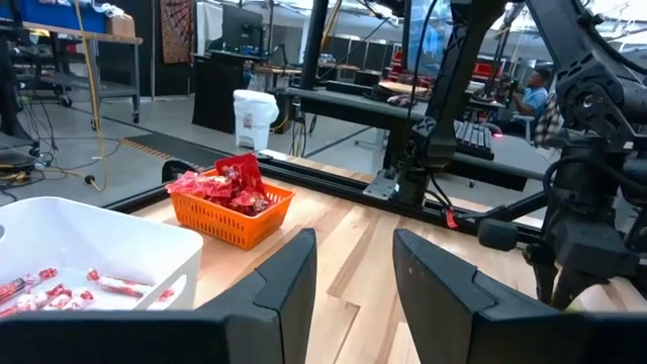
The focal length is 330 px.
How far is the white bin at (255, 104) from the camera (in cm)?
390.8
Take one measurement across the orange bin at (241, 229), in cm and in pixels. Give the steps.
Actual size ≈ 14.8 cm
Opposite edges: (183, 224), (286, 213)
Size in the image = √((286 - 183)² + (224 - 213)²) = 104 px
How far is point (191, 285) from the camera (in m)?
0.294
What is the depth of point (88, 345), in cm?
3.6
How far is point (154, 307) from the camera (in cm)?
24.7
